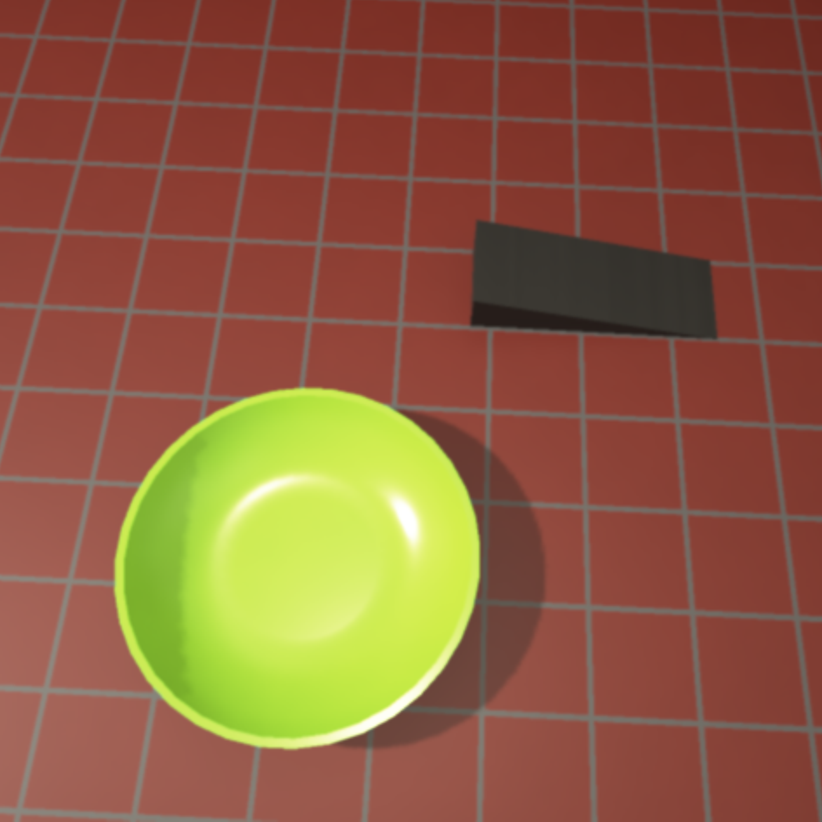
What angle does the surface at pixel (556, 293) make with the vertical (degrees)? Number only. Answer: 79
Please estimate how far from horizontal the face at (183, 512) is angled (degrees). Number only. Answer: 38
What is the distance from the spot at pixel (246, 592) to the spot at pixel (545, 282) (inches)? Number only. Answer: 8
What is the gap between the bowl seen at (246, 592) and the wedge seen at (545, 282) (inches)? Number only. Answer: 3
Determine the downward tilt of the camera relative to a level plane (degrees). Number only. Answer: 67
